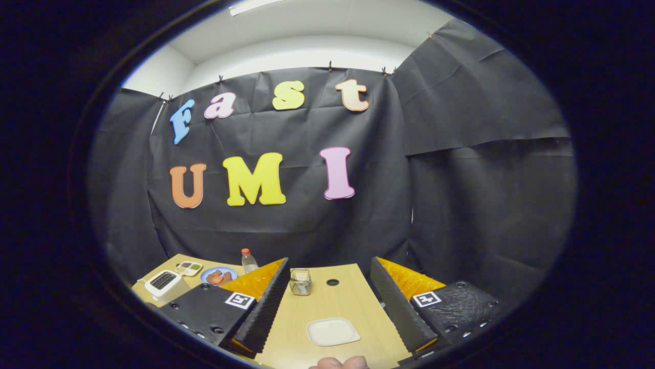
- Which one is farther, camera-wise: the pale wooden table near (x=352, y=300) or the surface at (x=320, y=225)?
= surface at (x=320, y=225)
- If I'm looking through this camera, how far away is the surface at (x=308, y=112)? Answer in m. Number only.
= 0.856
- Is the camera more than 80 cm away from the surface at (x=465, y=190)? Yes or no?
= no
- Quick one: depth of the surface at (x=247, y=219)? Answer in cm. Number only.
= 83.3
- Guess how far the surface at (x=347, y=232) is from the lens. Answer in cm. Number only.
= 92.2
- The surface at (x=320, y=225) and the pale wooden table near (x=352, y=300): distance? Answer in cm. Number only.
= 50.5
